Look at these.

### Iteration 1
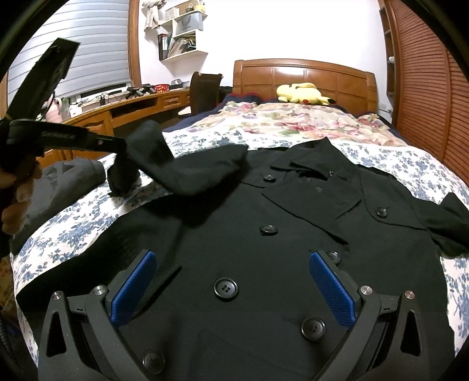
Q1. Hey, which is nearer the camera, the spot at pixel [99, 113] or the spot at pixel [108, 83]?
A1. the spot at pixel [99, 113]


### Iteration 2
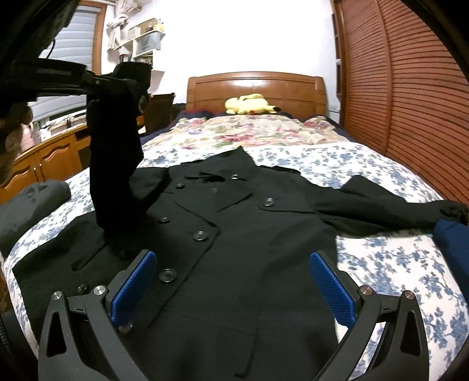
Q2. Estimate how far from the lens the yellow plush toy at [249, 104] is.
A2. about 4.4 feet

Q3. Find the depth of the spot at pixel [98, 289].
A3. about 0.2 feet

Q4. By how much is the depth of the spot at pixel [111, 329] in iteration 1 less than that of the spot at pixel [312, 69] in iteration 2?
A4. 4.8 feet

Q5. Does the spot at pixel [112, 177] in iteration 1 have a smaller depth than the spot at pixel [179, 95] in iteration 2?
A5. yes

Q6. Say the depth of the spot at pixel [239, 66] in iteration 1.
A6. about 4.9 feet

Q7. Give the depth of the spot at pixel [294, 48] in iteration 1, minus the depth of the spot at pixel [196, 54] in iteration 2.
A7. -0.8 feet

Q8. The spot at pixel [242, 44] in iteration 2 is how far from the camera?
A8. about 4.8 feet

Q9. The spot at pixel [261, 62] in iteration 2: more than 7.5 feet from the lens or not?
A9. no

